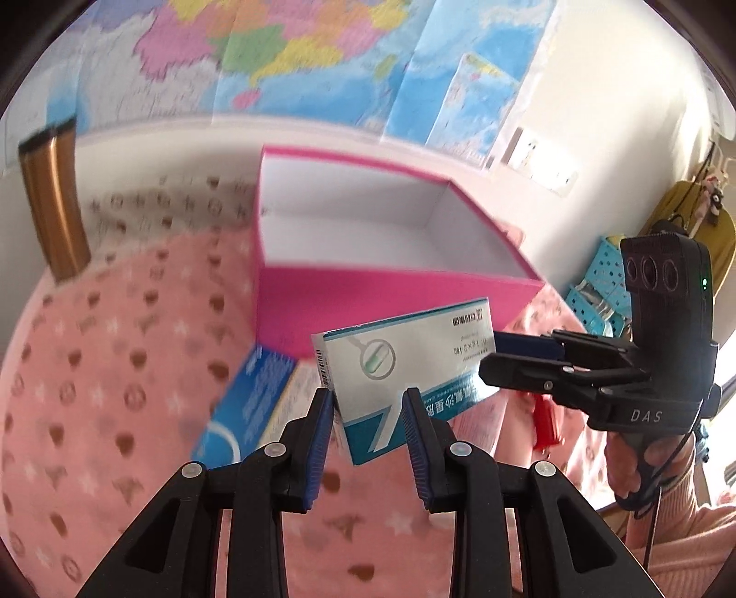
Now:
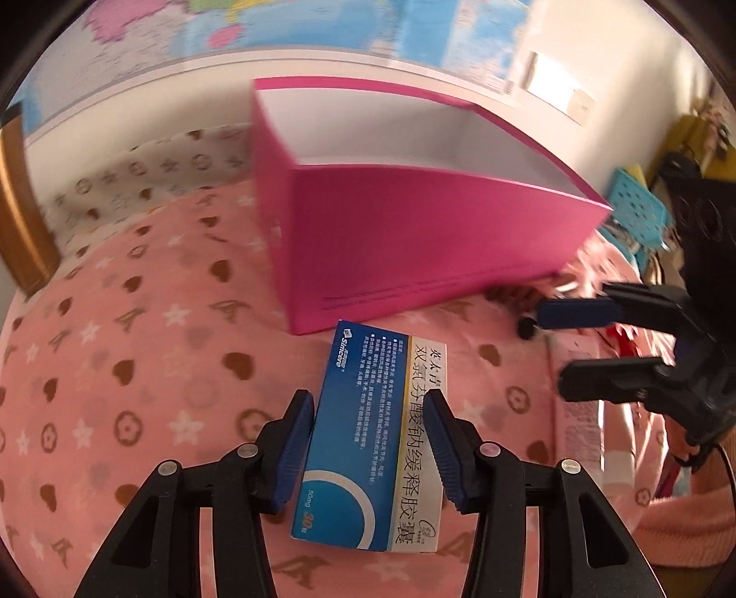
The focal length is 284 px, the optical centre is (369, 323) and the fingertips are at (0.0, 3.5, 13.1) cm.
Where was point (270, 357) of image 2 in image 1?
[239, 370]
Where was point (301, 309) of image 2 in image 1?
[265, 345]
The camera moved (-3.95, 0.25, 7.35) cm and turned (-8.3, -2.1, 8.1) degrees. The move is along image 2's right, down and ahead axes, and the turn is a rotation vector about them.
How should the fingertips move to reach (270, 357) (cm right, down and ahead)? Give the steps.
Match in image 1: (239, 370)
Lens distortion: too large to triangulate
Estimated depth: about 15.4 cm
Right of the camera: about -5.6 cm
Down from the camera: about 1.9 cm
Offset = (right, down, depth) - fingertips = (-5.6, 1.9, 15.4) - (0.0, 3.5, 13.1) = (-5.6, -1.6, 2.3) cm
Would the fingertips close on that exact spot? no
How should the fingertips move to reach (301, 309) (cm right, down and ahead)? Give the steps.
Match in image 1: (265, 345)
Lens distortion: too large to triangulate
Estimated depth: about 14.4 cm
Right of the camera = (x - centre x) * depth / focal length = (301 - 369) * 14.4 / 284 = -3.4 cm
Down from the camera = (y - centre y) * depth / focal length = (309 - 323) * 14.4 / 284 = -0.7 cm
Offset = (right, down, depth) - fingertips = (-3.4, -0.7, 14.4) - (0.0, 3.5, 13.1) = (-3.4, -4.2, 1.3) cm
Would the fingertips close on that exact spot? no
